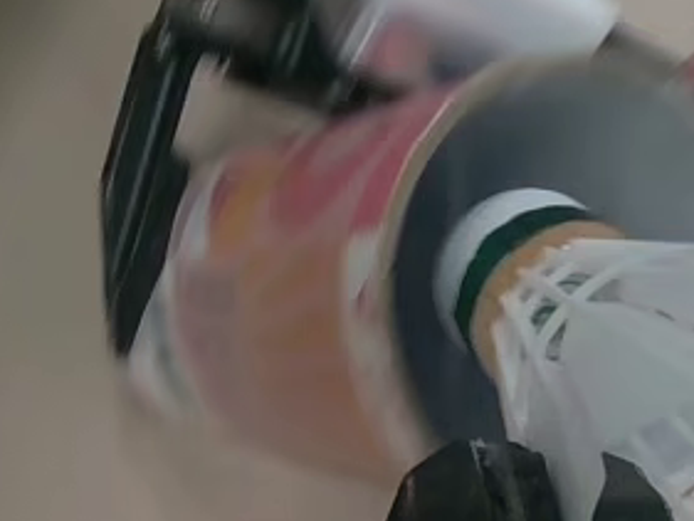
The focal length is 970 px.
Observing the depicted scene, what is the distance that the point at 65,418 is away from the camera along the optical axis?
9.15 inches

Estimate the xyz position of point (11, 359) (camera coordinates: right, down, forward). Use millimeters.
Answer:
(-79, 24, 233)

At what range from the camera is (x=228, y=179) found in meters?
0.197

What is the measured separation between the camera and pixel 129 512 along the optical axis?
229mm

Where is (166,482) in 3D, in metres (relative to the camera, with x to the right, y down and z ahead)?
(-0.044, 0.055, 0.237)

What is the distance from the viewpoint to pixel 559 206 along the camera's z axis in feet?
0.444

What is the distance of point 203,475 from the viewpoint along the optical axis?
0.242m

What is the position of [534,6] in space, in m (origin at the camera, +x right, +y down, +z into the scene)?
(0.032, -0.043, 0.169)

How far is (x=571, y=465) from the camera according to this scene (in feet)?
0.265

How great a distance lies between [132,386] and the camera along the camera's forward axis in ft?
0.797

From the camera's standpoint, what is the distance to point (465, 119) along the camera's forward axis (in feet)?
0.443

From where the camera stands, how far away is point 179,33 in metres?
0.205
